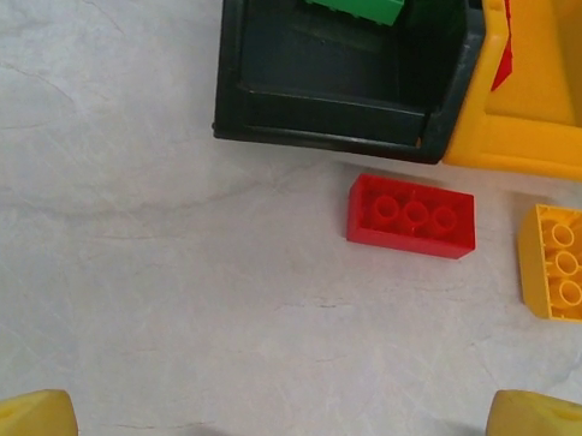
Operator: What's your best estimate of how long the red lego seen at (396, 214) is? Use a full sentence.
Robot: The longest measurement of the red lego seen at (396, 214) is around 2.6 in.
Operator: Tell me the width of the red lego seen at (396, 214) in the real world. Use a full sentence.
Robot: The estimated width of the red lego seen at (396, 214) is 1.4 in.
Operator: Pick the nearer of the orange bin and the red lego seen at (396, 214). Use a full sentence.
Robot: Comparing the orange bin with the red lego seen at (396, 214), the nearer to the camera is the red lego.
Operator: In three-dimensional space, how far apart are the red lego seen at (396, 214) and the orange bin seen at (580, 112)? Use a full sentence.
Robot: A string stretched from the red lego seen at (396, 214) to the orange bin seen at (580, 112) would measure 6.4 in.
